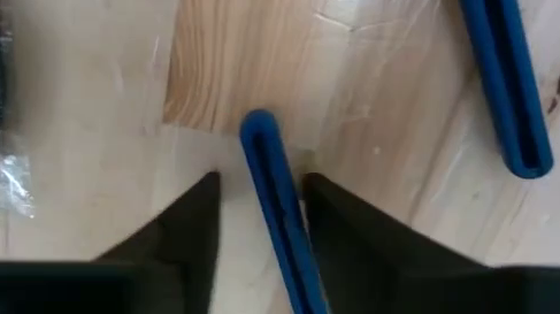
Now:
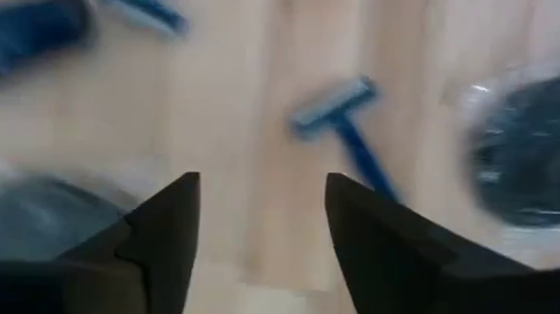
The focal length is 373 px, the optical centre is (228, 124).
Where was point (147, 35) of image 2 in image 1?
out of view
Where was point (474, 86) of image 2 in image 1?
out of view
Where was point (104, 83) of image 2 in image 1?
out of view
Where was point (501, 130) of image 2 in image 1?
out of view
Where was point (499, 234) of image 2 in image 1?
out of view
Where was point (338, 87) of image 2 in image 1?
out of view
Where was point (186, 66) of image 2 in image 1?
out of view
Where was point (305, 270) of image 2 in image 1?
[300, 98]
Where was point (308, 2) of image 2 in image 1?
out of view
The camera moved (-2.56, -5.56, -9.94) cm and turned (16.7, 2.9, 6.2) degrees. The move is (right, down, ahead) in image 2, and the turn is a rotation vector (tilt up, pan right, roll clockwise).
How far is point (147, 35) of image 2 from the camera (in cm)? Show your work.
Match in image 1: out of view, so can't triangulate
Estimated depth ≈ 17.2 cm
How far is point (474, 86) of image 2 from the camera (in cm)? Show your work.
Match in image 1: out of view, so can't triangulate
Estimated depth ≈ 18.1 cm
